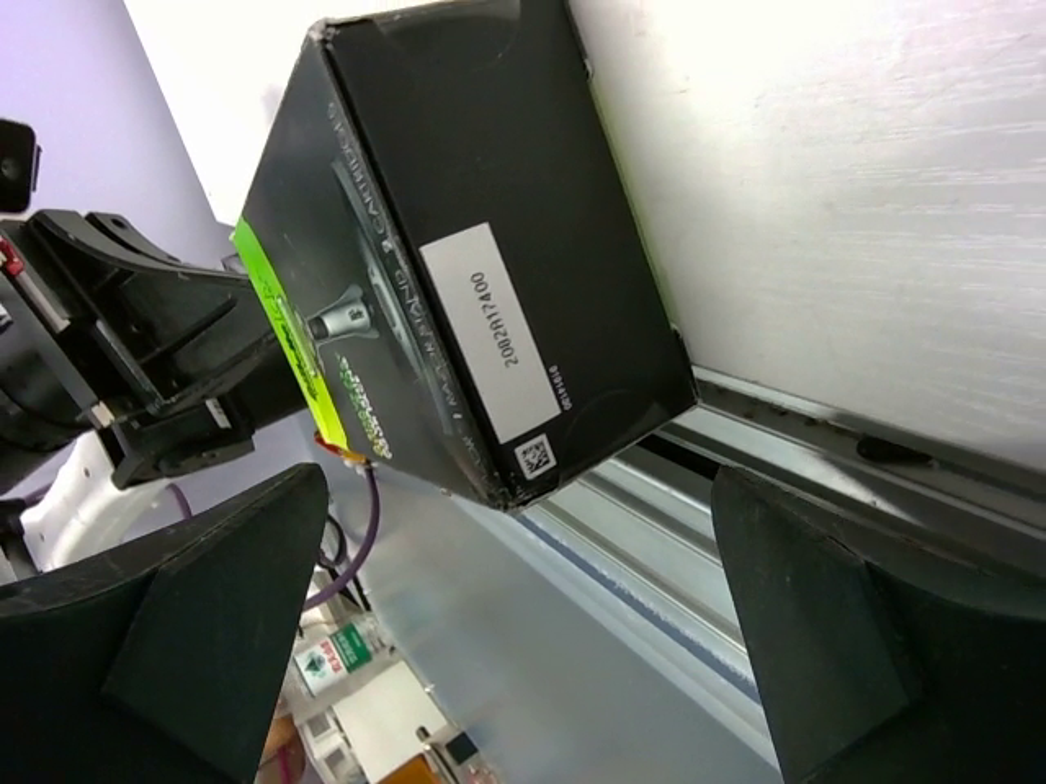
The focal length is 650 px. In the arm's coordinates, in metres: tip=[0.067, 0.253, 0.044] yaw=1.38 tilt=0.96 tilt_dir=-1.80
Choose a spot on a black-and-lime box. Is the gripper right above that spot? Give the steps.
Black-and-lime box: pixel (437, 237)
Going straight down, the gripper lands at: (507, 470)
Gap right in the image: about -0.024 m
Gap up in the image: about 0.050 m
Image right, in the arm's axes = (cos(yaw), sin(yaw)) = (cos(1.38), sin(1.38)) = (0.190, 0.982)
Image up, in the arm's axes = (-sin(yaw), cos(yaw)) = (-0.982, 0.190)
Move = gap right * image right + gap up * image up = -0.024 * (0.190, 0.982) + 0.050 * (-0.982, 0.190) = (-0.054, -0.014) m
Goal = tip + move = (0.067, 0.253) + (-0.054, -0.014) = (0.013, 0.239) m
Distance to move = sqrt((-0.054)^2 + (-0.014)^2) = 0.056 m
Lined up (within 0.02 m)? 0.056 >= 0.02, so no
